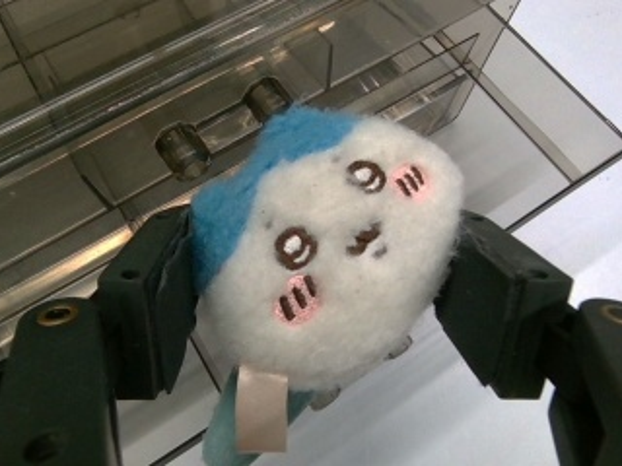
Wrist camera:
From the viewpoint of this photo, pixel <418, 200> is 0.077 metres away.
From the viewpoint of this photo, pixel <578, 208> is 0.195 metres away.
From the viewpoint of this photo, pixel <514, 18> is 0.239 metres away.
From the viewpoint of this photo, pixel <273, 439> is 0.072 metres away.
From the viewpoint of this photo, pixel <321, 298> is 0.070 metres away.
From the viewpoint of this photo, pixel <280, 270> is 0.071 metres away.
